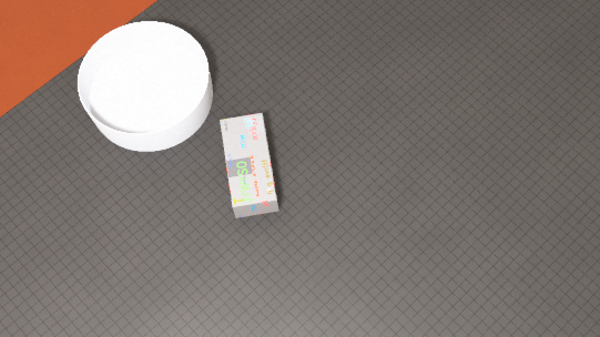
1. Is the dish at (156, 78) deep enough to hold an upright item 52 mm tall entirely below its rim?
nope
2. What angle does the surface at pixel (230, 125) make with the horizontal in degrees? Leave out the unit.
0
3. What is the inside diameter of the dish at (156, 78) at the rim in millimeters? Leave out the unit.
131
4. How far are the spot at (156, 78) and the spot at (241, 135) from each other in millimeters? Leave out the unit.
128
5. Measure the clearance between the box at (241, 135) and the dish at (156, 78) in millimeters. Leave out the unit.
23
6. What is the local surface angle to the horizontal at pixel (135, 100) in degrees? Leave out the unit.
0
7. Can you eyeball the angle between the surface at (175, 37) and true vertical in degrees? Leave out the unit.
2
